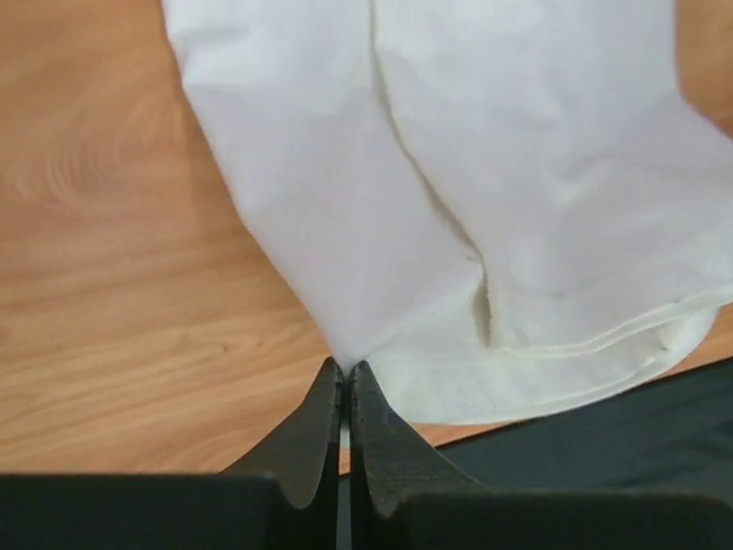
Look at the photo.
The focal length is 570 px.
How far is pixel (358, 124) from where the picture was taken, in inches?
8.9 inches
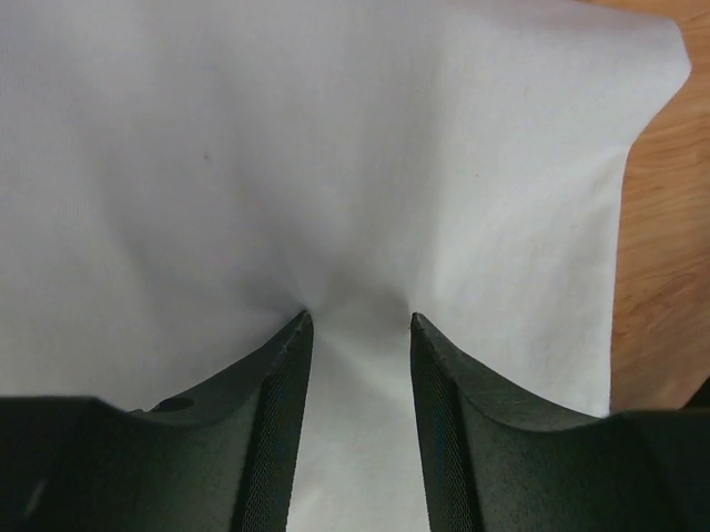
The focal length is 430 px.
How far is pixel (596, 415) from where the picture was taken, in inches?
8.6 inches
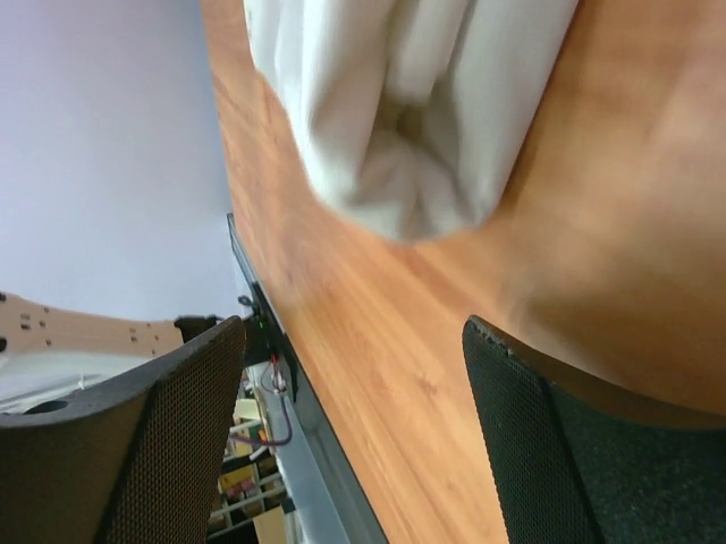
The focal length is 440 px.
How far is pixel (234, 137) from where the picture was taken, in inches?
23.0 inches
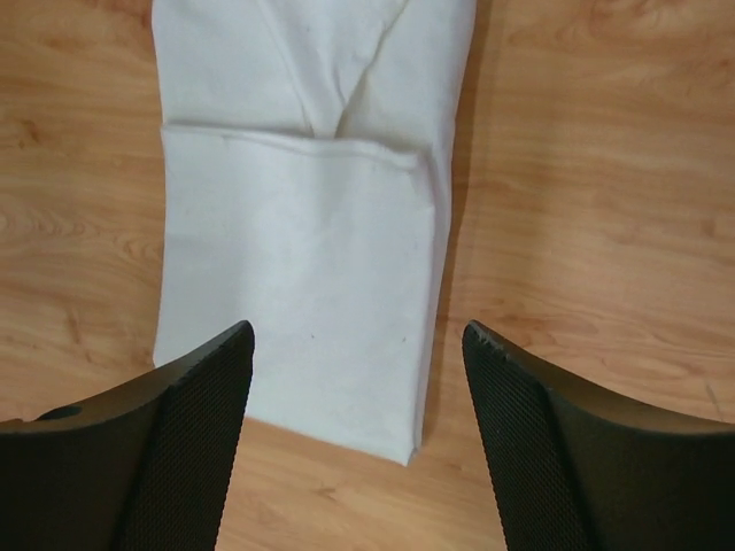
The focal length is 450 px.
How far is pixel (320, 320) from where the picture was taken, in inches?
11.6 inches
